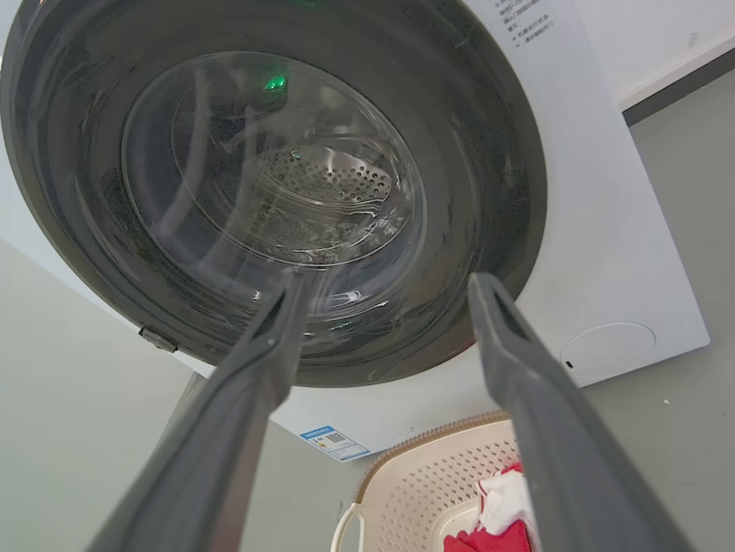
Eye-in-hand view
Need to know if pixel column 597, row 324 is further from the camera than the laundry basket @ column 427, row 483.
No
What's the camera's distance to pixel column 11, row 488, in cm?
108.4 cm
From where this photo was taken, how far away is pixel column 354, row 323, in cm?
49.3 cm
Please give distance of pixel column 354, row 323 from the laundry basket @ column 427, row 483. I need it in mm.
272 mm
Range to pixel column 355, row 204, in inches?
18.2 in
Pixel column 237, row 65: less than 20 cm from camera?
No
